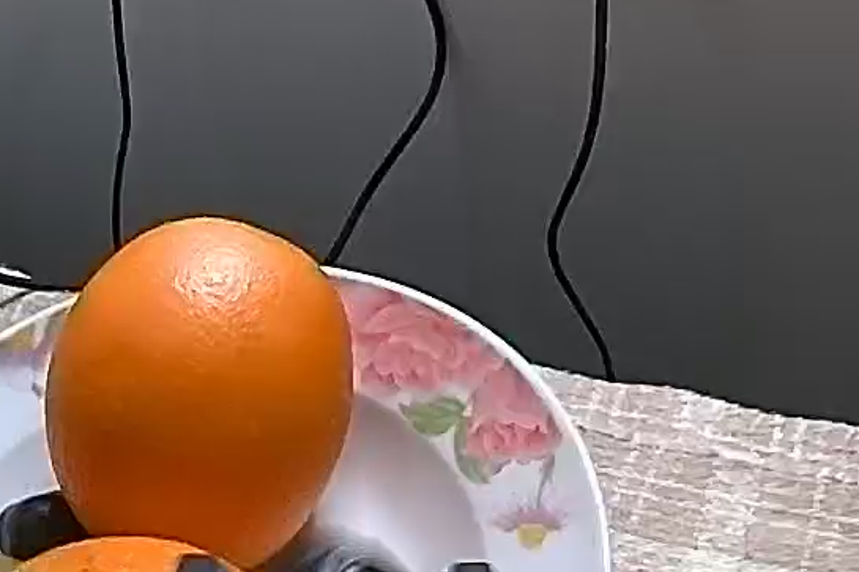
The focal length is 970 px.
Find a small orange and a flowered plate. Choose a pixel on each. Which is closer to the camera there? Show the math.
Small orange: at (197, 391), depth ≈ 18.0 cm
Flowered plate: at (468, 462), depth ≈ 20.5 cm
Compare the depths: 18.0 < 20.5
Closer: small orange
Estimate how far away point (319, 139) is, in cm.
40.2
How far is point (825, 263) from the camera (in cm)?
33.0
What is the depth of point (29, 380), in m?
0.243
